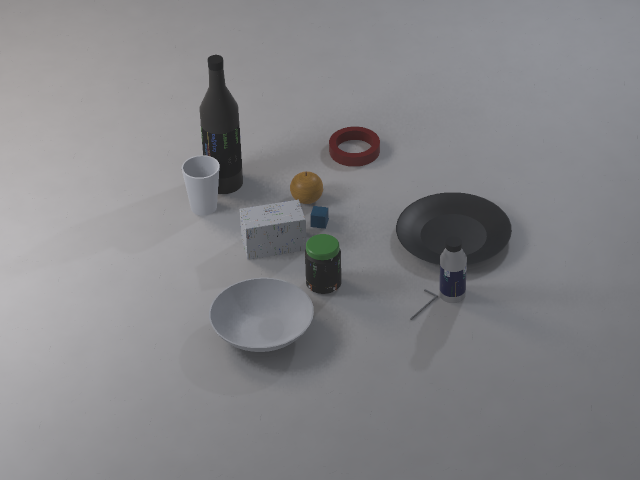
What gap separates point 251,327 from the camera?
11.702 ft

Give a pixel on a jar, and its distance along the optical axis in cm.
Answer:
(323, 264), 358.3 cm

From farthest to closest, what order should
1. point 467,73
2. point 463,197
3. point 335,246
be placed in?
point 467,73, point 463,197, point 335,246

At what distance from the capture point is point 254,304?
11.826ft

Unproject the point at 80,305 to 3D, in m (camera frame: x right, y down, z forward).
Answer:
(-0.449, 0.123, 3.631)

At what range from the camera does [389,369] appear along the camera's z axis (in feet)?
11.412

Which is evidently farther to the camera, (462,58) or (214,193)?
(462,58)

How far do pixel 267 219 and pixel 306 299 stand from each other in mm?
208

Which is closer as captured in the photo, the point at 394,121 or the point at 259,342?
the point at 259,342

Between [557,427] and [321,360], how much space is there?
17.56 inches

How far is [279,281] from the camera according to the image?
11.817ft

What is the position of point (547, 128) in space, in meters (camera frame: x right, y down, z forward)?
(0.471, -0.231, 4.016)

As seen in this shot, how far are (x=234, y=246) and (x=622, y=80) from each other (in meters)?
0.966

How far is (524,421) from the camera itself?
11.058 ft

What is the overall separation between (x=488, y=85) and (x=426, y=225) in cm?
49.3

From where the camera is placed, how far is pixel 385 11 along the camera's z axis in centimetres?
436.5

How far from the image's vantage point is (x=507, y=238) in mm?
3718

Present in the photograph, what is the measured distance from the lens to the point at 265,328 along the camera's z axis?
3.564m

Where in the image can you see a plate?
(450, 219)
